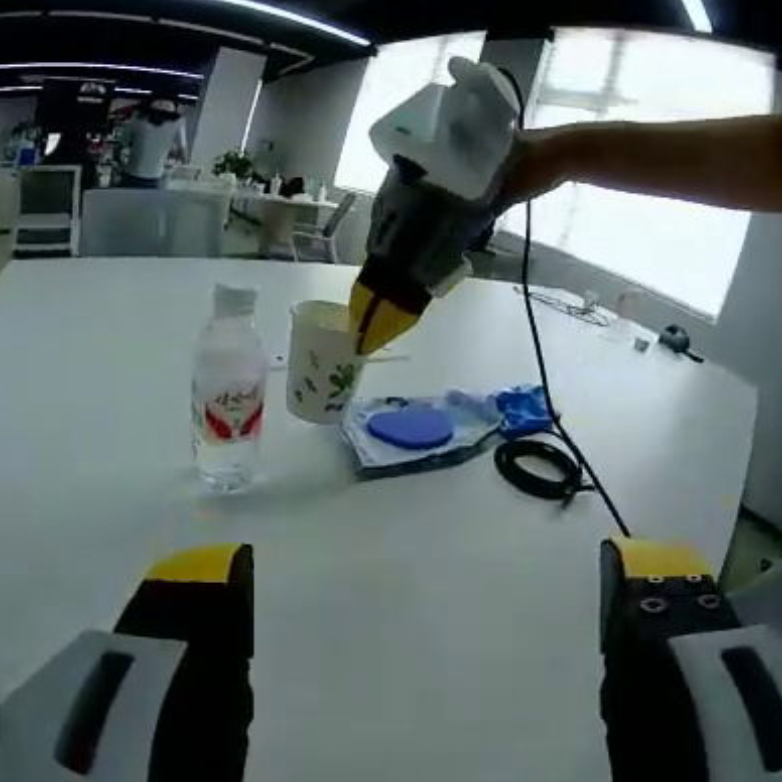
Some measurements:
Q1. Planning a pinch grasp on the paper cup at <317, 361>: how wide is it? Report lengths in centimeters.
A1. Around 5.6 centimeters, I'd say.

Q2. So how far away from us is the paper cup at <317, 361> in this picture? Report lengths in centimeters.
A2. 29.5 centimeters.

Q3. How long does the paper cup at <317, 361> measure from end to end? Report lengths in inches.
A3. Roughly 3.8 inches.

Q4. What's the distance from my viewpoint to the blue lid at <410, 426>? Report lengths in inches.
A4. 19.1 inches, roughly.

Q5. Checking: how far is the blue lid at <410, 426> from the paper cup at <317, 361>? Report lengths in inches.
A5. About 8.4 inches.

